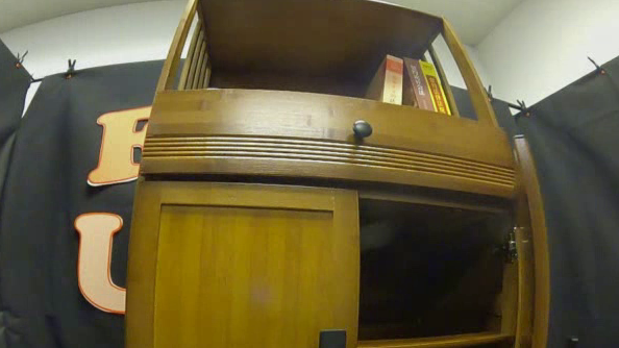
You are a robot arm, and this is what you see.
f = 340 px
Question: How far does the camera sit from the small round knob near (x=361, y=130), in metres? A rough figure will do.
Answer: Roughly 0.44 m from the viewpoint.

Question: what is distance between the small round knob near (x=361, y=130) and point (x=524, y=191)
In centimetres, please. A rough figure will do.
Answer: 30 cm

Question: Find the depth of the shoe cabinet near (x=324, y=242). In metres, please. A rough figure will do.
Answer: About 0.40 m from the camera.

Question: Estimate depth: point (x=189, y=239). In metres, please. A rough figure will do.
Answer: Depth: 0.37 m.

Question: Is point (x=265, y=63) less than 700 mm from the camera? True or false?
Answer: false

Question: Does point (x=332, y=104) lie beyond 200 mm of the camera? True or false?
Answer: true

